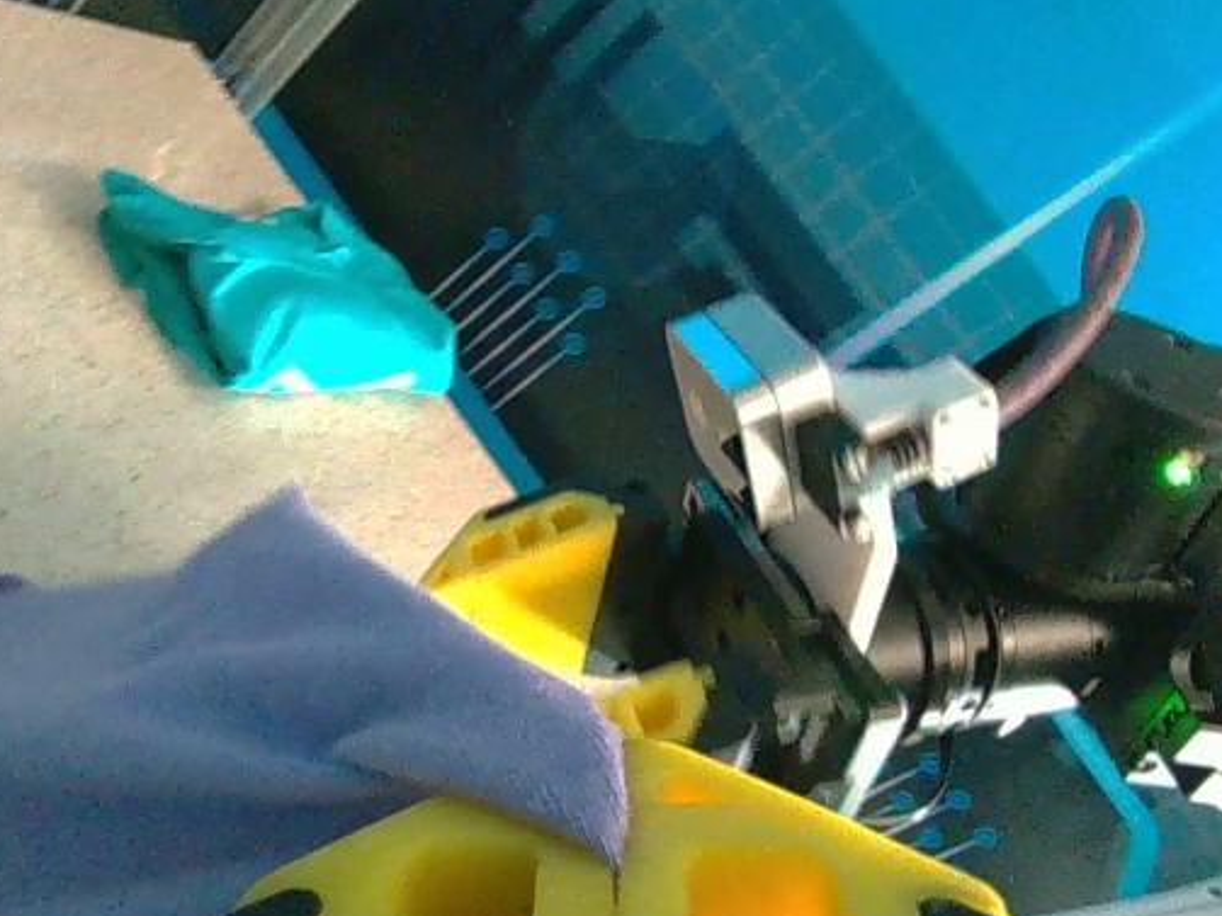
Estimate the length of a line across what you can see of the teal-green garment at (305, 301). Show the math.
True span ~ 23.1 cm
Edges: (117, 270), (452, 326)
Span in pixels = sqrt((452 - 117)**2 + (326 - 270)**2) = 340 px
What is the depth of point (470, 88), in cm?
77.3
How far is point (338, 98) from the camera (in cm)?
81.4
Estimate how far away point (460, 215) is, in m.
0.798
